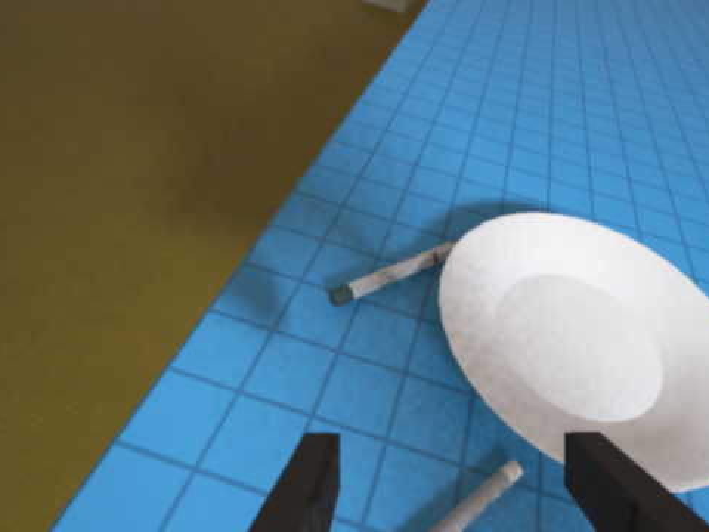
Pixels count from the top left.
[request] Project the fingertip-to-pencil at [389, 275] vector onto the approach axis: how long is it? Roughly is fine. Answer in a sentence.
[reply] That'd be 128 mm.
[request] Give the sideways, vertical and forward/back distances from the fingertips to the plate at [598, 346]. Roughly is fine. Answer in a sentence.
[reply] I'd say 103 mm right, 8 mm up and 125 mm forward.
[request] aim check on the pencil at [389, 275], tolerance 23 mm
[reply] No
